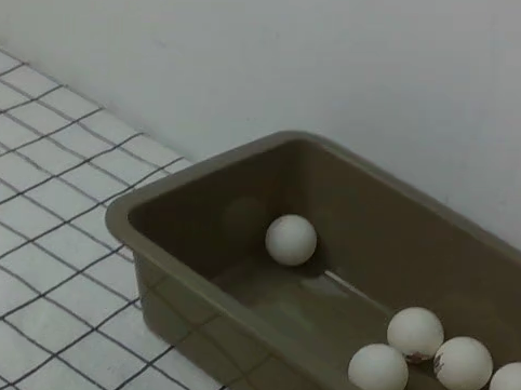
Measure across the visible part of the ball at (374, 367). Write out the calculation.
True span ≈ 4.0 cm
Opposite edges: (355, 355), (405, 386)
Apparent span = √((405 − 355)² + (386 − 355)²) = 59 px
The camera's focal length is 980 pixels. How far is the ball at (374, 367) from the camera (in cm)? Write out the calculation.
Distance from the camera = focal length × true span ÷ apparent span = 980 × 4.0 ÷ 59 = 66.4 cm
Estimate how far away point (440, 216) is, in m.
0.700
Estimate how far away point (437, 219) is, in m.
0.701
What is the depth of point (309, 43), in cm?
74.2
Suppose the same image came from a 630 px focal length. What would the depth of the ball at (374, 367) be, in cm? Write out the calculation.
Distance from the camera = focal length × true span ÷ apparent span = 630 × 4.0 ÷ 59 = 42.7 cm
